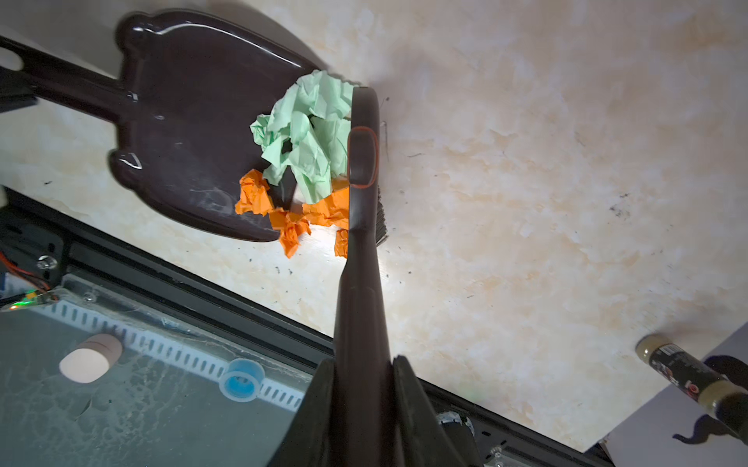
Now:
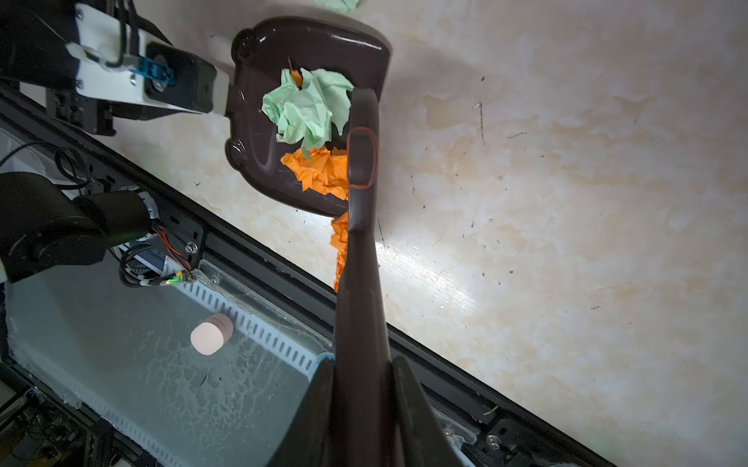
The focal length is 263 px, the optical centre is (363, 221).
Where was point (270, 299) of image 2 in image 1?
[167, 313]
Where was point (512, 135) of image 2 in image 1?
[412, 155]
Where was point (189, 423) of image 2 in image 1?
[71, 454]
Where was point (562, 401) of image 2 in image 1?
[445, 367]
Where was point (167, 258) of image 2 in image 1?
[9, 276]
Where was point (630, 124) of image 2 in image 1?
[499, 154]
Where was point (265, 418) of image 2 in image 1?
[172, 429]
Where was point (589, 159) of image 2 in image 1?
[470, 180]
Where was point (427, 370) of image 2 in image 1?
hidden
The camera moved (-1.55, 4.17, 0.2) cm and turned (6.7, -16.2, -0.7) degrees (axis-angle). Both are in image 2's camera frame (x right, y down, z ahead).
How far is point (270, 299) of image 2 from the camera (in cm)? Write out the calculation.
Same point in image 1: (167, 313)
Lens distortion: small
With the camera's turn undone = (167, 313) rotated by (-6.7, 16.2, 0.7) degrees = (258, 331)
Disparity in y = 331 - 299 = 32 px
Pixels from centre = 331 - 221 = 110 px
Depth = (focal length * move down - pixels from centre * move ahead) / disparity = (263 * 4.17 - 110 * 0.2) / 32 = (1096.71 - 22) / 32 = 1074.71 / 32 = 33.6 cm
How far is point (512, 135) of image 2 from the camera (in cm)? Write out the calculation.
Same point in image 1: (412, 155)
Lens distortion: small
With the camera's turn undone = (412, 155) rotated by (-6.7, 16.2, 0.7) degrees = (494, 183)
Disparity in y = 183 - 135 = 48 px
Pixels from centre = 183 - 221 = -38 px
Depth = (focal length * move down - pixels from centre * move ahead) / disparity = (263 * 4.17 - (-38) * 0.2) / 48 = (1096.71 - (-7.6)) / 48 = 1104.31 / 48 = 23.0 cm
